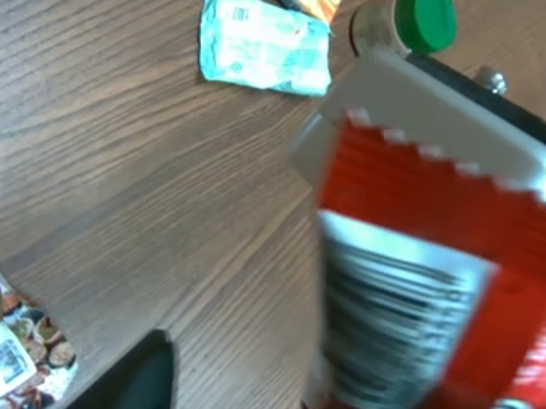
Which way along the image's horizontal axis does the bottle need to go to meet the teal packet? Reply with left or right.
left
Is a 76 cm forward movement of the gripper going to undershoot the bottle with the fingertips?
no
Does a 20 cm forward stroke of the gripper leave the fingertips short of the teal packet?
yes
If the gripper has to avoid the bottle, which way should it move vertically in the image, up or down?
down
